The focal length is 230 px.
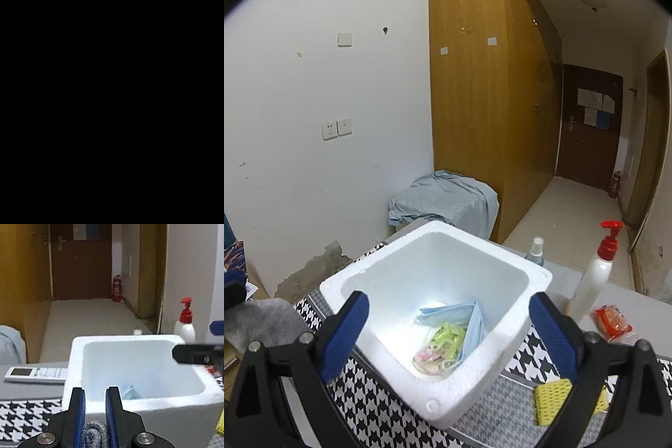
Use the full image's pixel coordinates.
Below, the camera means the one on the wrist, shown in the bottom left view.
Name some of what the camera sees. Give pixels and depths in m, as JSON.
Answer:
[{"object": "remote control", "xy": [37, 373], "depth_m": 0.517}, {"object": "white foam box", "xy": [171, 410], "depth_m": 0.212}, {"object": "houndstooth table cover", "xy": [3, 421], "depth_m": 0.383}]

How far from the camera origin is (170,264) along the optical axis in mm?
2055

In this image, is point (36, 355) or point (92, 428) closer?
point (92, 428)

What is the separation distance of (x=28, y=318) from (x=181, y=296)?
4.189ft

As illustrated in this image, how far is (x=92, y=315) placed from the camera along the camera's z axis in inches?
128.05

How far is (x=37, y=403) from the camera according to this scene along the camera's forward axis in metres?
0.441

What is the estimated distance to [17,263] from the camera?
4.247 feet

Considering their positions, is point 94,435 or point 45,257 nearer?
point 94,435

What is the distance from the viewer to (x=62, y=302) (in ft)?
12.643

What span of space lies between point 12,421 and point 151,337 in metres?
0.298

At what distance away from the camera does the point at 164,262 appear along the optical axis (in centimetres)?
218.7

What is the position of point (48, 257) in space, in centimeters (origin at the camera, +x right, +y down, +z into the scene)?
(-97.4, -122.5, 334.8)

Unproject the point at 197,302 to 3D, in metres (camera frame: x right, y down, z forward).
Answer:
(0.658, -0.249, 1.663)

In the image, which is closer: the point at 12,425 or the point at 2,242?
the point at 12,425

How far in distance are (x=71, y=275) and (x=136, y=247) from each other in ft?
4.388

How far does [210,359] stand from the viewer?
169 mm

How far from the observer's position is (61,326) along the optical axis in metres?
2.861

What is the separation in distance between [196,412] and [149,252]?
2818 millimetres
